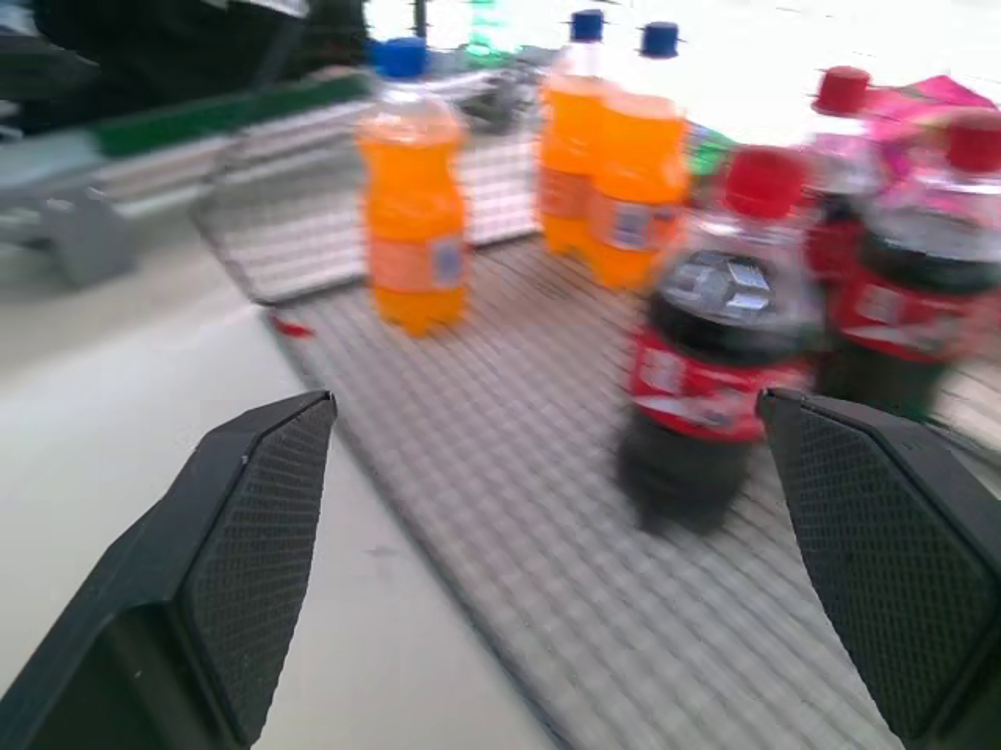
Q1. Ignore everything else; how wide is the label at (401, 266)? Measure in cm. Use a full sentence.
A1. A gripper closing on the label at (401, 266) needs an opening of about 2.8 centimetres.

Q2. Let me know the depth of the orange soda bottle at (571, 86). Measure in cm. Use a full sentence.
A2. Seen from the camera, the orange soda bottle at (571, 86) lies at a depth of 39.0 centimetres.

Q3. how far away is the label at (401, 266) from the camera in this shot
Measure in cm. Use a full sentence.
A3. Along the camera's viewing axis, the label at (401, 266) is 34.0 centimetres out.

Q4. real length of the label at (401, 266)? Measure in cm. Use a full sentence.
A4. The span of the label at (401, 266) along its longest direction is 5.5 centimetres.

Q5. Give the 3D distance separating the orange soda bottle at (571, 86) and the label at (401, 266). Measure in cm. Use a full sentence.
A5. A string stretched from the orange soda bottle at (571, 86) to the label at (401, 266) would measure 16.6 centimetres.

